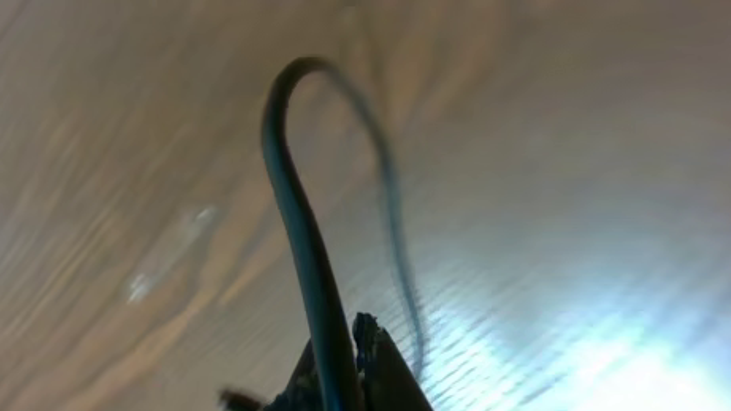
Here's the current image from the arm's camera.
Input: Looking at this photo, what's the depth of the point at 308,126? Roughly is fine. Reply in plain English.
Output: Somewhere near 26 centimetres.
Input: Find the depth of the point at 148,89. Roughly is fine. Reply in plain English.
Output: The depth is 27 centimetres.
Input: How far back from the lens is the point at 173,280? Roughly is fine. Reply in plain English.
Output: It's 30 centimetres away.
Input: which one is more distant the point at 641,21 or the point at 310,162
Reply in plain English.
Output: The point at 310,162 is the farther one.
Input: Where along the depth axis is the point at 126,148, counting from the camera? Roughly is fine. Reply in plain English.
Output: Roughly 28 centimetres.
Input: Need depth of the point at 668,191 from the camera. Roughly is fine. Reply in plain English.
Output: I'd say 24 centimetres.
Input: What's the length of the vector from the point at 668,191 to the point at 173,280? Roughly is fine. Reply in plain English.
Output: Around 26 centimetres, point to point.
